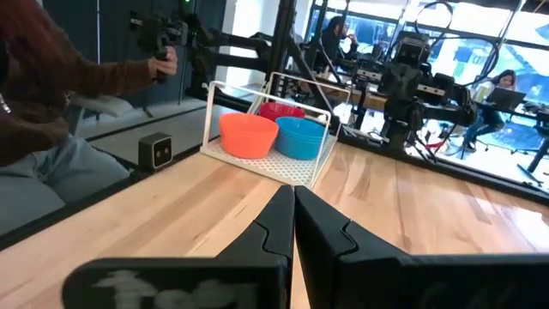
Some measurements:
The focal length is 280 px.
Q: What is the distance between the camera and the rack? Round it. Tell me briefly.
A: 53 cm from the camera.
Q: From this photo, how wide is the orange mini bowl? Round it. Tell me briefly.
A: About 11 cm.
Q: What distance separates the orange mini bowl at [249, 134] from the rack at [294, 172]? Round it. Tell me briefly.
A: About 11 cm.
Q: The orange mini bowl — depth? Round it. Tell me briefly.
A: It's 53 cm away.
